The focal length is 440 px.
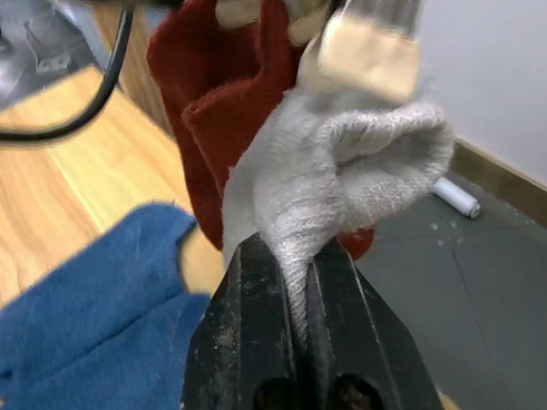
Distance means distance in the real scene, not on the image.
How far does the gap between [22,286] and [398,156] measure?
0.334 meters

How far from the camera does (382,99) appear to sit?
8.2 centimetres

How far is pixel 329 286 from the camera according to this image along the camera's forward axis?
0.069 meters

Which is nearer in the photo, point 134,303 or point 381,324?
point 381,324

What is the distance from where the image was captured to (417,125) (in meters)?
0.081

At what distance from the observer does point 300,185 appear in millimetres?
78

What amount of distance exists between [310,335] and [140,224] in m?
0.297

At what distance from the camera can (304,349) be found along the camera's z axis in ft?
0.233

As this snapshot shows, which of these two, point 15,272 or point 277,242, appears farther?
point 15,272

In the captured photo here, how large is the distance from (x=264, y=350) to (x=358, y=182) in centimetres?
3.7

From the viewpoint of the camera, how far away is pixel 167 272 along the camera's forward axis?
0.309 metres

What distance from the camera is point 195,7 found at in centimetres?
14.8

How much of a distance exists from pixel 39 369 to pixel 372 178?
276 mm

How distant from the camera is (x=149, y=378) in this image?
0.857 ft

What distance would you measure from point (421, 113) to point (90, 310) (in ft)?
0.922

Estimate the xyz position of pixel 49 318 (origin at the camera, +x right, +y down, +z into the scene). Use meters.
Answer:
(-0.156, 0.079, 0.296)

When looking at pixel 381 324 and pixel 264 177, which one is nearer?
pixel 381 324

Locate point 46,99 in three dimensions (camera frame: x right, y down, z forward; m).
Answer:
(-0.270, -0.125, 0.499)

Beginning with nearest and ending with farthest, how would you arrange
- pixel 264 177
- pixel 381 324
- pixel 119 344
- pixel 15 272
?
pixel 381 324, pixel 264 177, pixel 119 344, pixel 15 272

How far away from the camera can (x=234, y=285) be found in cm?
7.1

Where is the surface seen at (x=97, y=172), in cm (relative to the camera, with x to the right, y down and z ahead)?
(-16.6, -3.1, 40.3)

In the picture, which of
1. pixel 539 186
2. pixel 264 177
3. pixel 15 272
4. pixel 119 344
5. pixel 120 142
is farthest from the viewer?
pixel 539 186

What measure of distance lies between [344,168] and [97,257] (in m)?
0.291
